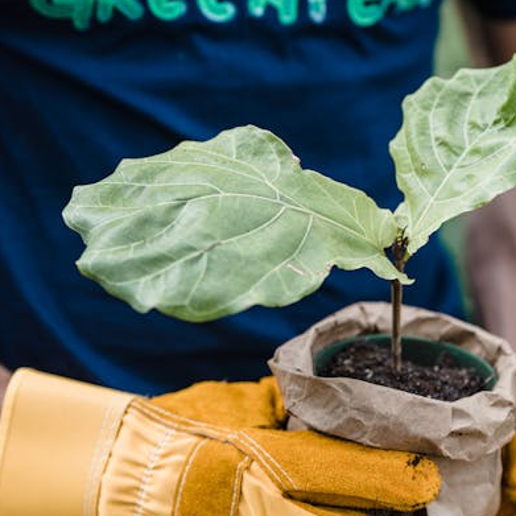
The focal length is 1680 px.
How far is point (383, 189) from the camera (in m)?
1.218
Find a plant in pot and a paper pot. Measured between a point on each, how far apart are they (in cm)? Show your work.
Plant in pot: at (317, 226), depth ≈ 89.7 cm
Paper pot: at (412, 413), depth ≈ 94.0 cm
Gap in the image plane ≈ 11.8 cm
Depth gap = 94.0 − 89.7 = 4.3 cm
Straight-line distance = √(gap in the image plane² + depth gap²) = √(11.8² + 4.3²) = 12.6 cm
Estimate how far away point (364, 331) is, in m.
1.050
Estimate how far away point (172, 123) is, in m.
1.119
